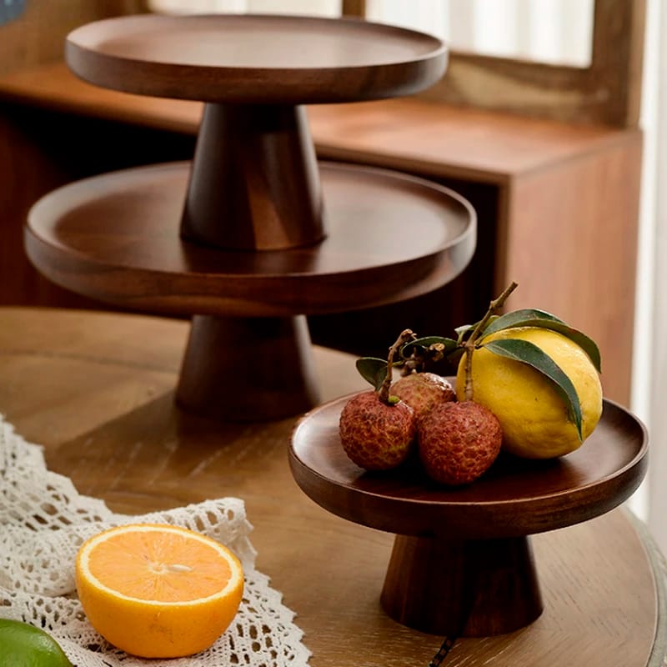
Query: Depth of the wooden pedestal base at (463,585) from the viewer (cm)? A rough figure will do.
Result: 93
Query: i need the depth for the lemon with green leaves at (525,376)
In cm, please. A rough figure will do.
Result: 90
Query: Which is closer: the halved orange at (157,589), the cake stand tray at (248,283)?
Result: halved orange
